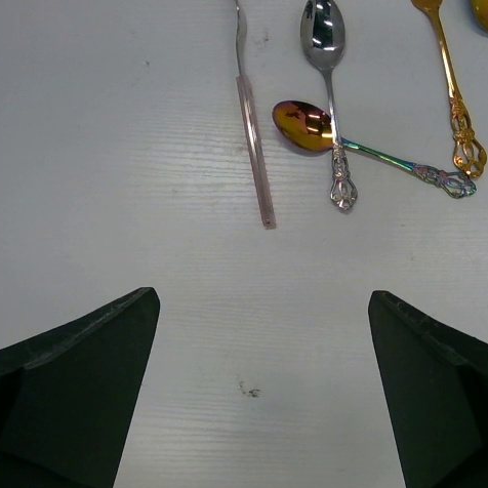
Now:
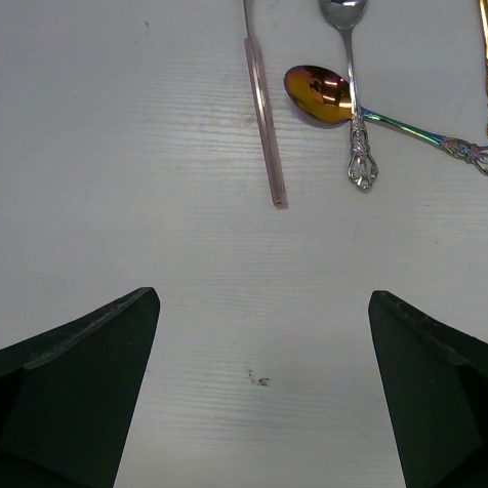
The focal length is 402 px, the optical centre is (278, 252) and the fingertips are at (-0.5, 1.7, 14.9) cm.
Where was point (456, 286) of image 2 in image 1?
[432, 299]
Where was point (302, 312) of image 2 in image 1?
[291, 325]
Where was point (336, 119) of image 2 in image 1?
[319, 148]
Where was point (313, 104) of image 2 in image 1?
[298, 134]
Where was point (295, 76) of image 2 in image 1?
[282, 109]
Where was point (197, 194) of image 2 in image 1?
[191, 215]
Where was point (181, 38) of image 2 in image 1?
[179, 76]
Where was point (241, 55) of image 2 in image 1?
[233, 91]
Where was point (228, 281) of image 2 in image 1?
[220, 296]
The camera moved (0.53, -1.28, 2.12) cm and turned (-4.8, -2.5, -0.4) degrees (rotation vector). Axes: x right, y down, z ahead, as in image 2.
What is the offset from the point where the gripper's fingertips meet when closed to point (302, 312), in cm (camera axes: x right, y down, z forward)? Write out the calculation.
In image 1: (291, 325)
Lens distortion: small
With the camera's turn undone = (291, 325) rotated by (4.8, 2.5, 0.4) degrees = (308, 291)
Parallax in y = 291 - 312 = -21 px
Pixels from centre = 291 - 252 = 39 px
Depth = (focal length · move down - pixels from centre · move ahead) / parallax = (402 · (-1.28) - 39 · 2.12) / (-21) = (-514.56 - 82.68) / (-21) = -597.24 / (-21) = 28.4 cm
Right of the camera = (x - centre x) · depth / focal length = (302 - 278) · 28.4 / 402 = 1.7 cm
Down from the camera = (y - centre y) · depth / focal length = (312 - 252) · 28.4 / 402 = 4.2 cm
From the fingertips = (right, down, depth) - fingertips = (1.7, 4.2, 28.4) - (-0.5, 1.7, 14.9) = (2.2, 2.5, 13.5) cm
Between the fingers? no
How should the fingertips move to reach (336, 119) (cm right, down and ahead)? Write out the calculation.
In image 1: (319, 148)
Lens distortion: small
With the camera's turn undone = (319, 148) rotated by (4.8, 2.5, 0.4) degrees = (339, 111)
Parallax in y = 111 - 119 = -8 px, too small to triangulate
Estimated depth ≈ 26.9 cm
Right of the camera = (x - centre x) · depth / focal length = (336 - 278) · 26.9 / 402 = 3.9 cm
Down from the camera = (y - centre y) · depth / focal length = (119 - 252) · 26.9 / 402 = -8.9 cm
From the fingertips = (right, down, depth) - fingertips = (3.9, -8.9, 26.9) - (-0.5, 1.7, 14.9) = (4.4, -10.6, 12.0) cm
Between the fingers? no
